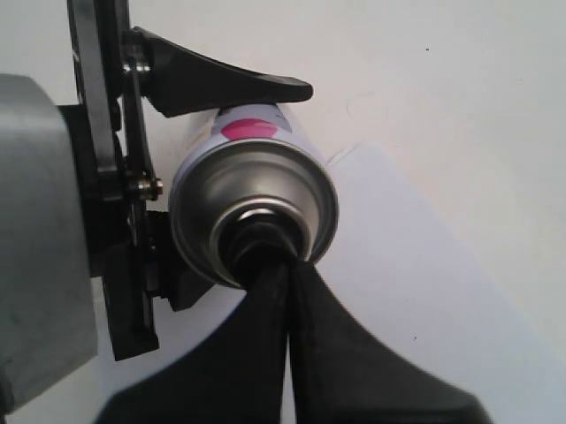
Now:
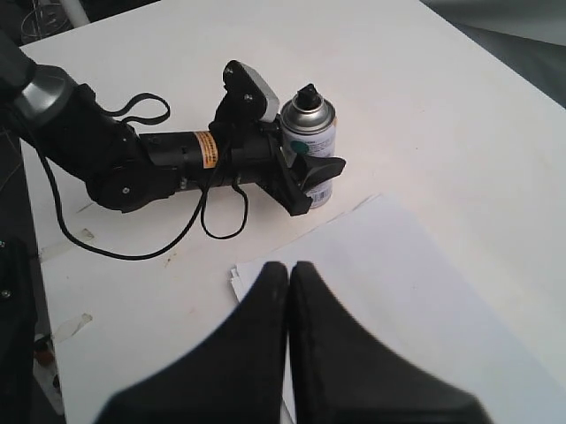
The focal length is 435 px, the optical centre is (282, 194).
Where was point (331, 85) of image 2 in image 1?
out of view
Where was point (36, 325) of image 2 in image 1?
out of view
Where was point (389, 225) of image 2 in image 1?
[371, 202]
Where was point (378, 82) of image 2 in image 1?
out of view
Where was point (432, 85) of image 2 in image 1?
out of view
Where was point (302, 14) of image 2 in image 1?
out of view
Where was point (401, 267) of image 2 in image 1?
[390, 287]
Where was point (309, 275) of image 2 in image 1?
on the gripper
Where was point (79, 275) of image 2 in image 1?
out of view
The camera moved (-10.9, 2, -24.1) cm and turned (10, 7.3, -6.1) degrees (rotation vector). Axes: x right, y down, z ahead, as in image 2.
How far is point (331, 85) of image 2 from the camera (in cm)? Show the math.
In image 1: out of view, so can't triangulate
Depth by eye: about 67.9 cm
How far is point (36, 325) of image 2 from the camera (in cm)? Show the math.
In image 1: out of view, so can't triangulate
Depth by eye: about 48.5 cm
